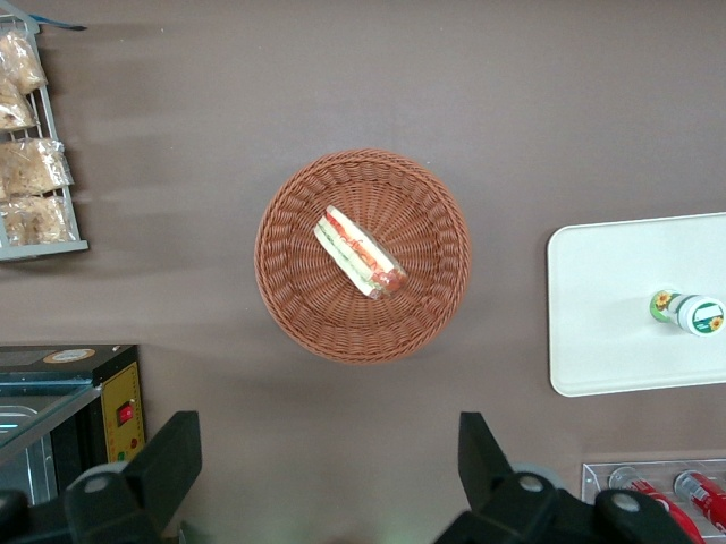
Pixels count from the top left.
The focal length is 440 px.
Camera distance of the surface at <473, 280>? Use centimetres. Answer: 63.2 centimetres
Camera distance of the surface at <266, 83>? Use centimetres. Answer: 58.4 centimetres
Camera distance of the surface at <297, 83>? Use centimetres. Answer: 58.5 centimetres
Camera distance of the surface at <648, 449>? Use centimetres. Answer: 67.6 centimetres
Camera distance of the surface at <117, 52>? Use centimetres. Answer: 57.3 centimetres
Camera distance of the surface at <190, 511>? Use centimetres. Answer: 70.3 centimetres
